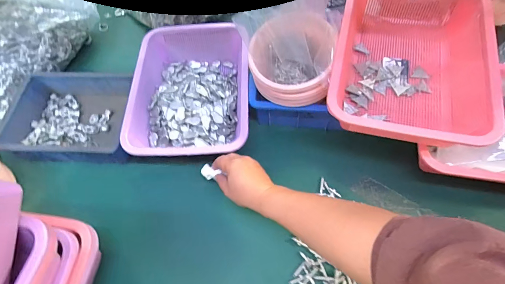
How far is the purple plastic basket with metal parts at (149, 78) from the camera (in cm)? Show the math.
Opposite edges: (184, 25), (184, 155)
Actual size ≈ 26.7 cm
Apparent size = 155 − 25 = 130 px
Focal length ≈ 290 px
Distance from the camera = focal length × actual size / apparent size = 290 × 26.7 / 130 = 59.6 cm
